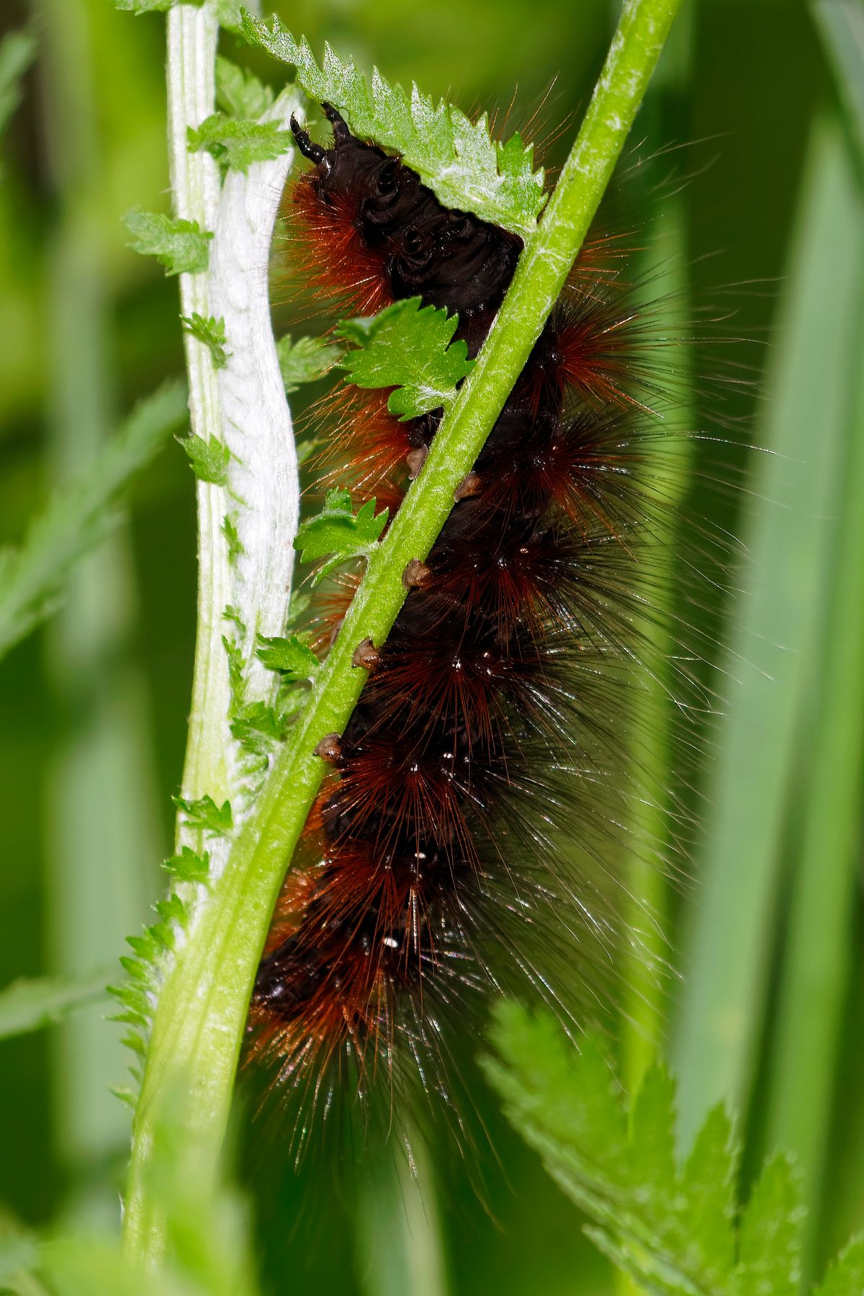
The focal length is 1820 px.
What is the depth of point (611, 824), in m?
0.11
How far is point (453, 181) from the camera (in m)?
0.08
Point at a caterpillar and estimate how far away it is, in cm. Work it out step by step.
Location: (466, 663)
Opposite edges: (443, 1091), (497, 228)
Size in pixels = √((497 − 443)² + (1091 − 228)²) = 865 px
Real size ≈ 5.1 cm
Distance from the camera = focal length × real size / size in pixels = 1820 × 5.1 / 865 = 10.7 cm
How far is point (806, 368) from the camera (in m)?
0.12
